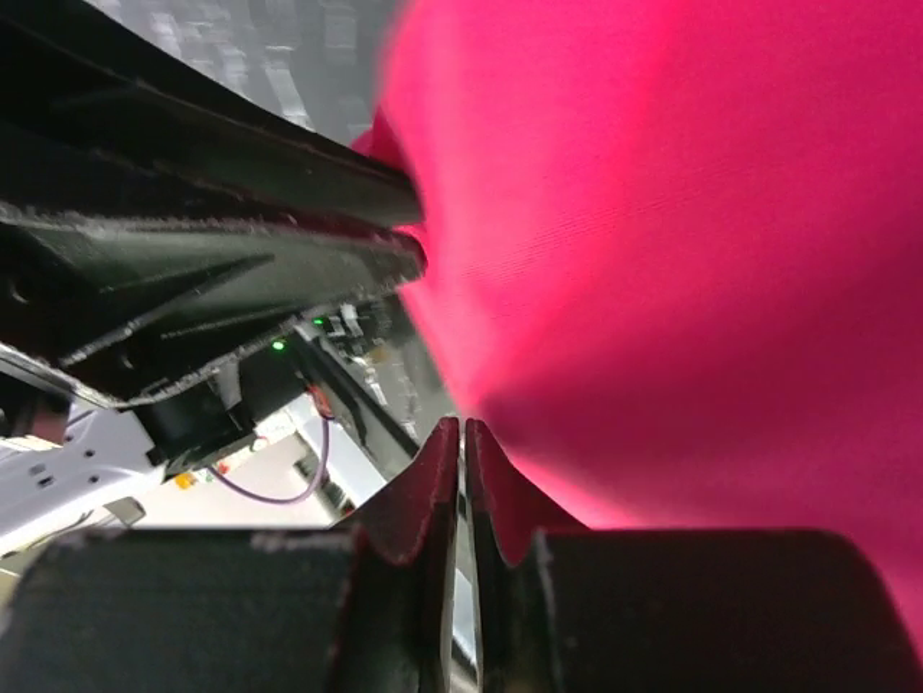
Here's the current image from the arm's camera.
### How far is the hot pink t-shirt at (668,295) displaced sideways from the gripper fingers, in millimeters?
Just about 40 millimeters to the right.

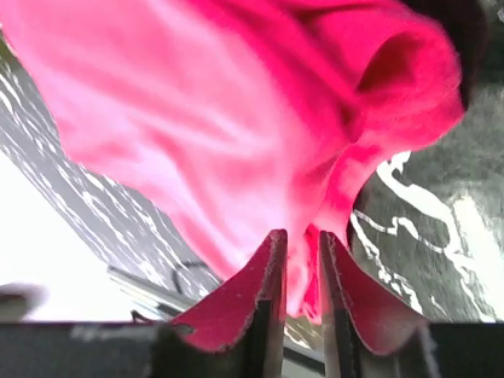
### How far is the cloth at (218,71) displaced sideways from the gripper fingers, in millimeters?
Just about 27 millimeters to the left.

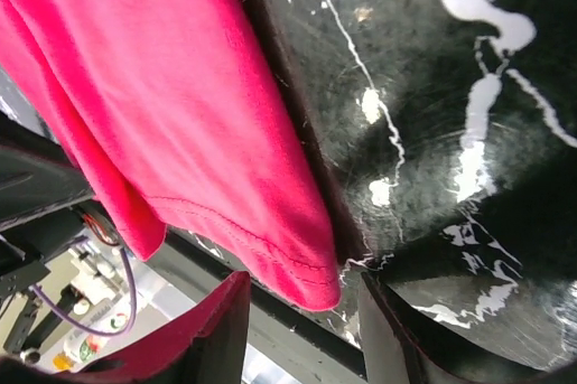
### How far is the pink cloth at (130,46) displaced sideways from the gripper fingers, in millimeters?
Just about 49 millimeters to the left.

